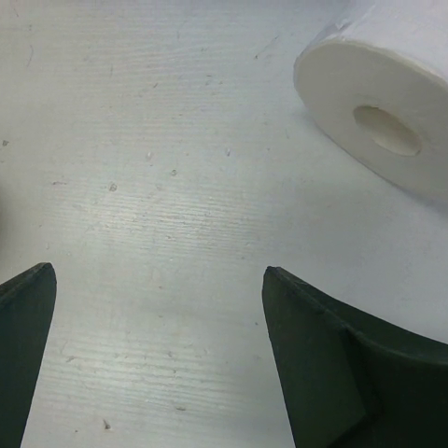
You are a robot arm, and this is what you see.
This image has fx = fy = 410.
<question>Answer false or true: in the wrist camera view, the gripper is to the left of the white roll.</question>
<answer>true</answer>
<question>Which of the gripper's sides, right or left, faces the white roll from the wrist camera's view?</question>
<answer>right</answer>
